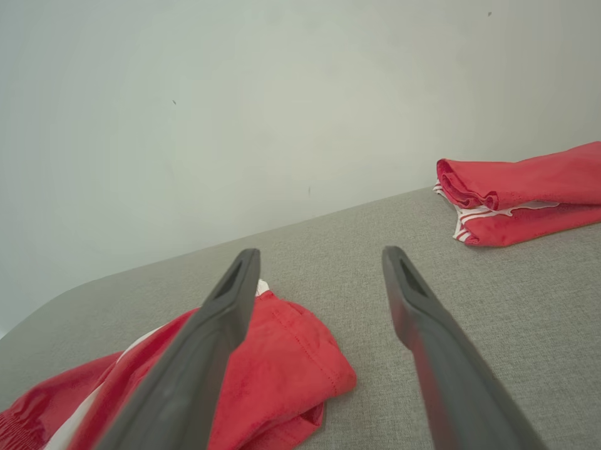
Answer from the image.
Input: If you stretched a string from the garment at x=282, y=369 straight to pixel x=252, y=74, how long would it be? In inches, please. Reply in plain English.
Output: As the crow flies, the garment at x=282, y=369 to pixel x=252, y=74 is 20.9 inches.
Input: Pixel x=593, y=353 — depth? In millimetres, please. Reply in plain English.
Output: From the lens, pixel x=593, y=353 is about 155 millimetres away.
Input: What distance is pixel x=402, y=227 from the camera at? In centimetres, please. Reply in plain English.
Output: Along the camera's viewing axis, pixel x=402, y=227 is 35.0 centimetres out.
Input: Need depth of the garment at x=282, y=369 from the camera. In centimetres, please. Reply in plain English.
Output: The garment at x=282, y=369 has a depth from the camera of 20.7 centimetres.
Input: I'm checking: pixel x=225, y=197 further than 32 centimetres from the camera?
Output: Yes
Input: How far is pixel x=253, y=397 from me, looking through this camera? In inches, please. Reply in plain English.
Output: Pixel x=253, y=397 has a depth from the camera of 7.7 inches.
